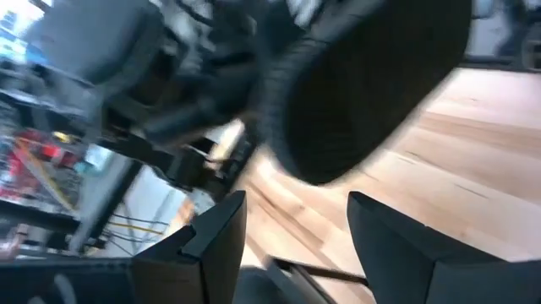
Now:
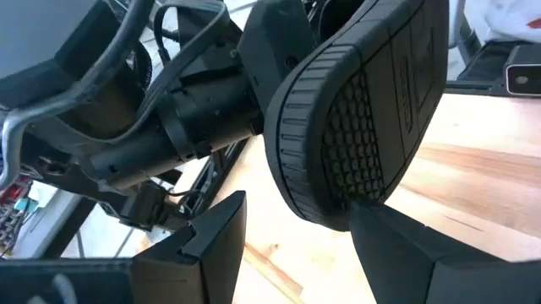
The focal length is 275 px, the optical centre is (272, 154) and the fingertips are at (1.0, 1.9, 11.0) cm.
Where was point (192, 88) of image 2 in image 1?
[221, 70]
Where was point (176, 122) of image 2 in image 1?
[207, 97]
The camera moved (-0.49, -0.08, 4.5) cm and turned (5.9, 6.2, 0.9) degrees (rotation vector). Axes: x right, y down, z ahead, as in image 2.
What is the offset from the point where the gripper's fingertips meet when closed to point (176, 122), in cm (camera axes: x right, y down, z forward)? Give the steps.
Match in image 1: (207, 97)
Lens distortion: small
Without the rotation = (207, 97) rotated by (-5.9, -6.2, -0.9) degrees = (175, 126)
Disparity in y = 126 − 122 = 4 px, too small to triangulate
Depth ≈ 16.1 cm
Right of the camera = (x − centre x) × depth / focal length = (176 − 272) × 16.1 / 275 = -5.6 cm
Down from the camera = (y − centre y) × depth / focal length = (122 − 154) × 16.1 / 275 = -1.9 cm
Offset = (right, down, depth) − fingertips = (-5.6, -1.9, 16.1) − (1.0, 1.9, 11.0) = (-6.6, -3.8, 5.1) cm
Between the fingers? no
